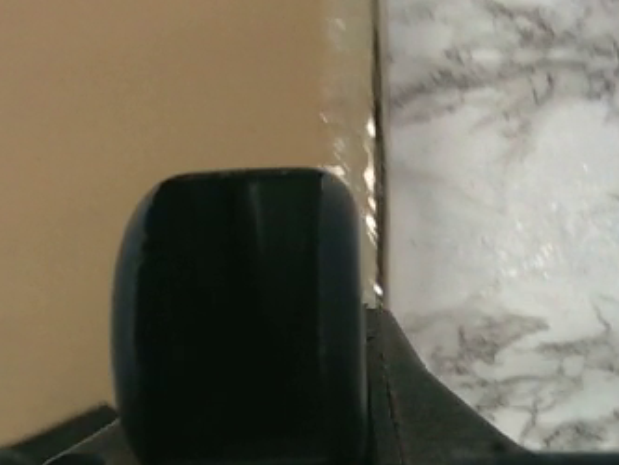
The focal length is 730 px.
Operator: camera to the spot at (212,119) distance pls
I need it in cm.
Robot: Roughly 29.1 centimetres
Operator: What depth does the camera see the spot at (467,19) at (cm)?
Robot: Roughly 34.1 centimetres
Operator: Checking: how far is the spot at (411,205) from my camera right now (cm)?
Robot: Roughly 33.6 centimetres
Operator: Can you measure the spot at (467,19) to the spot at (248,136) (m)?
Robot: Roughly 0.129 metres
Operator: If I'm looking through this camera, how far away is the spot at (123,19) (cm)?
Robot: Roughly 30.4 centimetres
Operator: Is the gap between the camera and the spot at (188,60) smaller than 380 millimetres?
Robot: Yes
